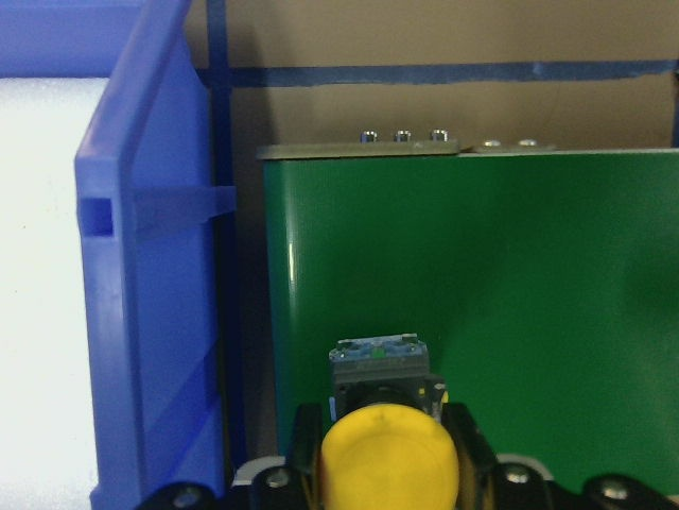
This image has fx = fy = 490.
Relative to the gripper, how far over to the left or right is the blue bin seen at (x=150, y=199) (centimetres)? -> left: 7.2 centimetres
